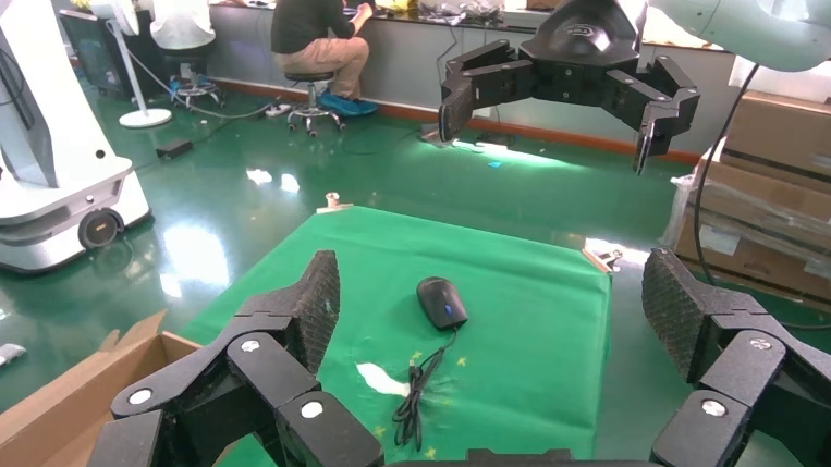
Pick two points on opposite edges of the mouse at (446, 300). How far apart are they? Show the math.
Real size ≈ 5.9 cm
Edge pixels: (424, 312), (459, 294)
Apparent size = √((459 - 424)² + (312 - 294)²) = 39 px
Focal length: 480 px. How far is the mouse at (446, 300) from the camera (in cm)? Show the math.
Distance from the camera = focal length · real size / apparent size = 480 · 5.9 / 39 = 72.6 cm
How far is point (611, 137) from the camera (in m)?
2.703
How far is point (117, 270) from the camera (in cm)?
167.8
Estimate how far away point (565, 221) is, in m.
2.109
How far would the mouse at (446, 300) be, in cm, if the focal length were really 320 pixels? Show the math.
Distance from the camera = focal length · real size / apparent size = 320 · 5.9 / 39 = 48.4 cm
